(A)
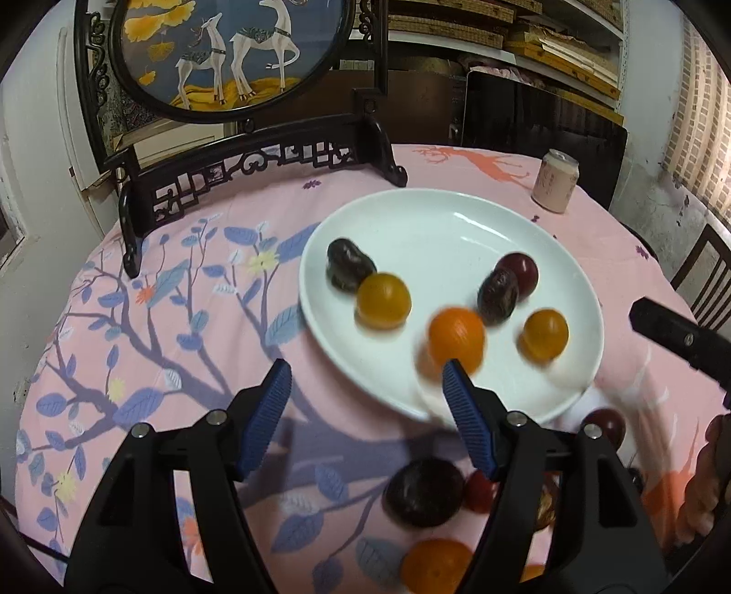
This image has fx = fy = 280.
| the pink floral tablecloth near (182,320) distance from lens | 21 centimeters |
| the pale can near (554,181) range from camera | 33 centimeters |
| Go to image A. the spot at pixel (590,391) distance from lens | 16 centimeters |
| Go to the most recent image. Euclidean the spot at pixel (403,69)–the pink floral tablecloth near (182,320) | 115 centimeters |
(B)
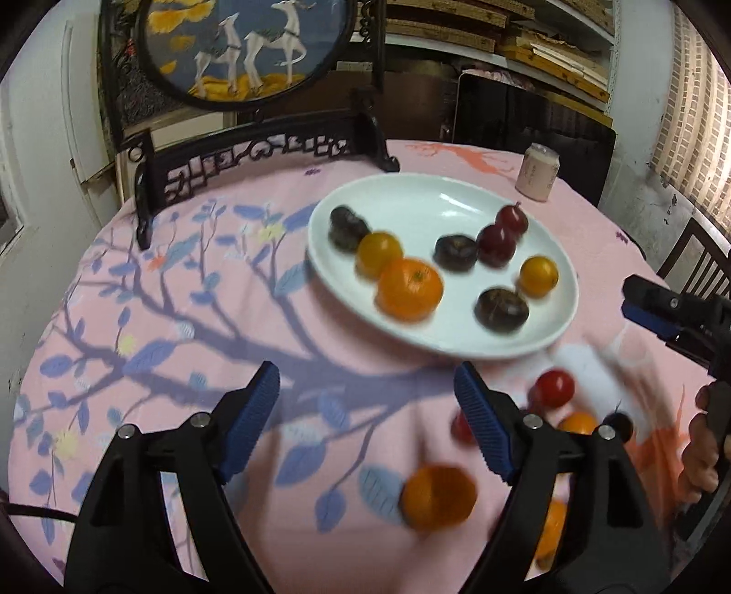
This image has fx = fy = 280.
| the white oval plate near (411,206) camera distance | 31 centimeters |
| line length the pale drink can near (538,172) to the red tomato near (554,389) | 37 centimeters |
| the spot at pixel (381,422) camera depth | 16 centimeters |
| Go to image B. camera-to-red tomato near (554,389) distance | 14 centimeters |
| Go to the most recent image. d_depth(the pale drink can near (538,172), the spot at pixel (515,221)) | 12 centimeters |
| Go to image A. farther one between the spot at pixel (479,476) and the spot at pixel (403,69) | the spot at pixel (403,69) |
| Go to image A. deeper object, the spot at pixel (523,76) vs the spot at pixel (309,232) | the spot at pixel (523,76) |
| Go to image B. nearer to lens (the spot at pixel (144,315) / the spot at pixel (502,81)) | the spot at pixel (144,315) |
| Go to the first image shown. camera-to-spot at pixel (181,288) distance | 23 centimeters |
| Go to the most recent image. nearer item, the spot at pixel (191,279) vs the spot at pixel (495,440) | the spot at pixel (495,440) |
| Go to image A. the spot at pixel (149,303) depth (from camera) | 22 centimeters |
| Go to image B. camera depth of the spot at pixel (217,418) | 7 centimeters |
